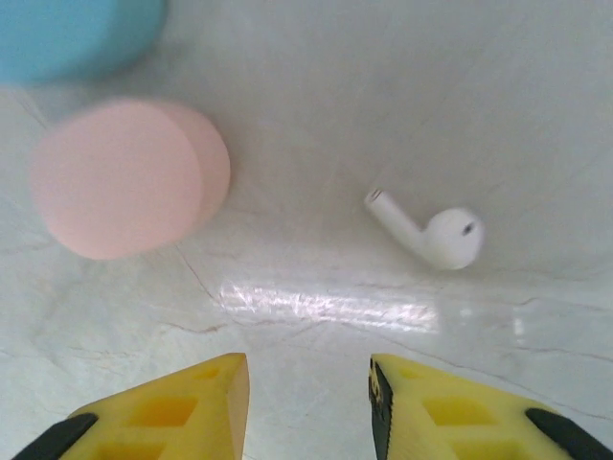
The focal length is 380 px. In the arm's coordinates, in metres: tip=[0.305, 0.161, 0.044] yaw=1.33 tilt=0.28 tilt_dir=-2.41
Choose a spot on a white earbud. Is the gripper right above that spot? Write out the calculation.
White earbud: at (436, 232)
Going straight down, the gripper lands at: (332, 305)
Gap right in the image ≈ 0.031 m
Gap up in the image ≈ 0.027 m
Image right, in the arm's axes = (cos(yaw), sin(yaw)) = (cos(1.33), sin(1.33)) = (0.238, 0.971)
Image up, in the arm's axes = (-sin(yaw), cos(yaw)) = (-0.971, 0.238)
Move = gap right × image right + gap up × image up = 0.031 × (0.238, 0.971) + 0.027 × (-0.971, 0.238) = (-0.019, 0.037) m
New position = tip + move = (0.305, 0.161) + (-0.019, 0.037) = (0.286, 0.198) m
Length of the move = √((-0.019)² + 0.037²) = 0.042 m
Lined up (within 0.02 m)? 0.042 ≥ 0.02, so no
